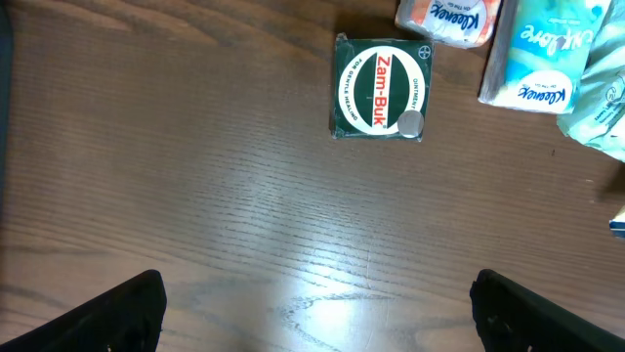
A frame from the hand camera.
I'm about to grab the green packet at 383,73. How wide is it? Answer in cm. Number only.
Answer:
5.9
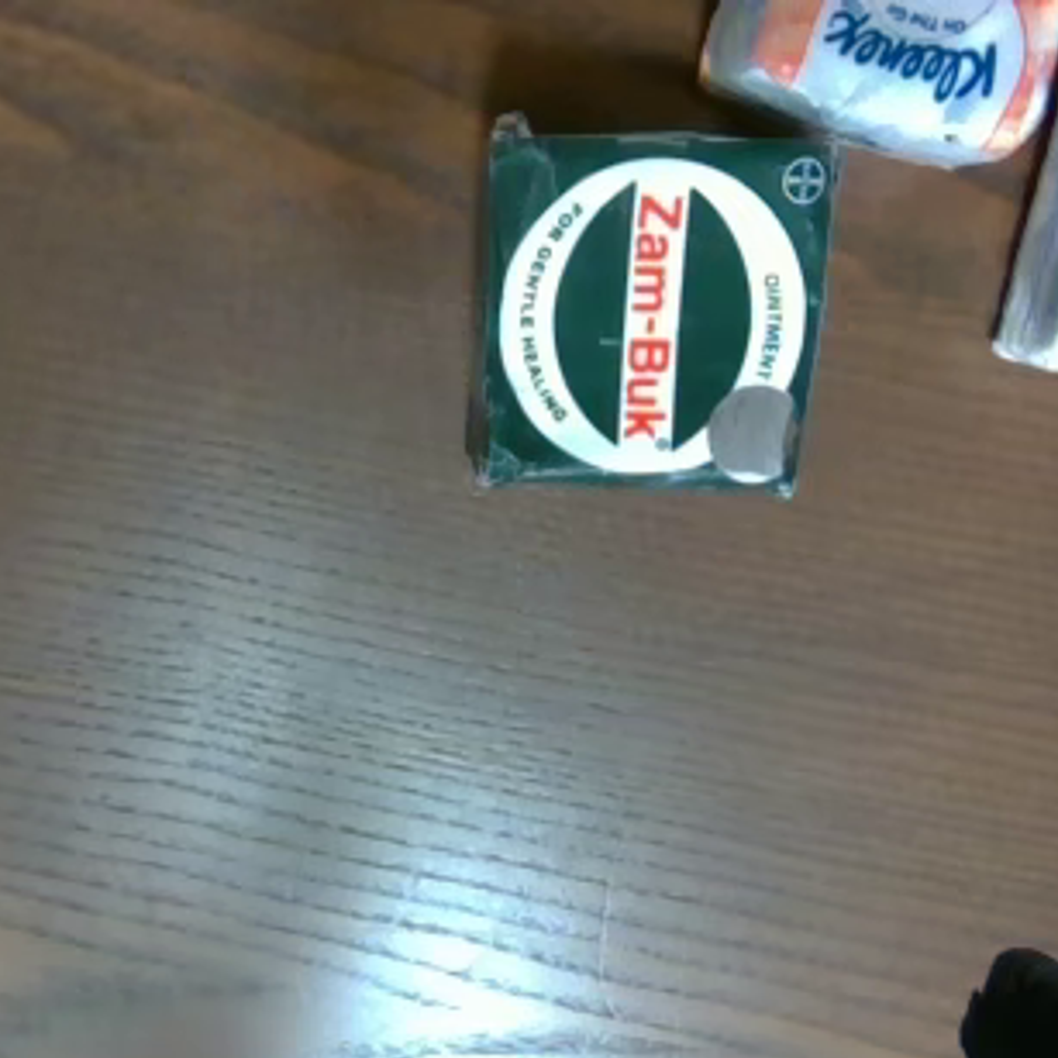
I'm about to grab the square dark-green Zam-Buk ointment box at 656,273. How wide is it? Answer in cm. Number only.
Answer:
6.0
